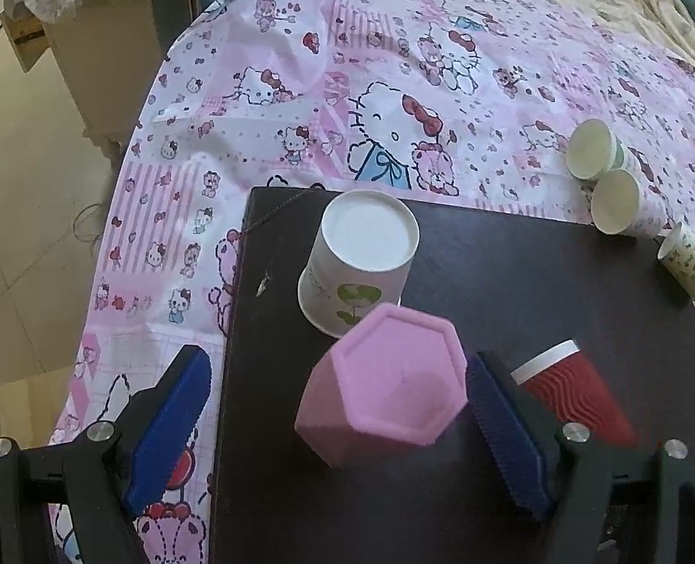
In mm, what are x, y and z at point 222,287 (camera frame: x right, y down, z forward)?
(-87, 4, 261)

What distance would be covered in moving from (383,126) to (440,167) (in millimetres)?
67

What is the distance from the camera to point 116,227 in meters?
0.28

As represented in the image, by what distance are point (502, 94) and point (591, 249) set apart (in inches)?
9.07

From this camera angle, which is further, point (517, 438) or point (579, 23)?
point (579, 23)

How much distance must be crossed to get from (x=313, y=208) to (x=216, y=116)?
0.419ft

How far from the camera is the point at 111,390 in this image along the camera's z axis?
228 mm

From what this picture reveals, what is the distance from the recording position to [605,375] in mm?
271

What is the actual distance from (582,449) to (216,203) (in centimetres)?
28.6

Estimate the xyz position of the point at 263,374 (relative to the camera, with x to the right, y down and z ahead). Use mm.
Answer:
(-52, 59, 239)

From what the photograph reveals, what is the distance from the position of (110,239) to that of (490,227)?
0.32 metres

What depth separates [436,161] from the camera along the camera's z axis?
350 millimetres

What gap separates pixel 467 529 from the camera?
0.685 feet

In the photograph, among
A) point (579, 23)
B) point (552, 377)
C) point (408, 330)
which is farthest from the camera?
point (579, 23)

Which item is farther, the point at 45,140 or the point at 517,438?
the point at 45,140

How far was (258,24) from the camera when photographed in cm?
34.2

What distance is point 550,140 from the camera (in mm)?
390

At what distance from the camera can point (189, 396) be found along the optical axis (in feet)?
0.32

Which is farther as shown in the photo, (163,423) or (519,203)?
(519,203)

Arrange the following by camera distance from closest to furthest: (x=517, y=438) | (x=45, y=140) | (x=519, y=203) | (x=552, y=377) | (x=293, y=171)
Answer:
(x=517, y=438)
(x=552, y=377)
(x=293, y=171)
(x=519, y=203)
(x=45, y=140)

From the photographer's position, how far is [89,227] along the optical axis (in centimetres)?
80.3

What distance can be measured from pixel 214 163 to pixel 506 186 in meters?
0.28

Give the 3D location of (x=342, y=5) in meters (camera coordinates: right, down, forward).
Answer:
(-0.004, -0.363, 0.419)
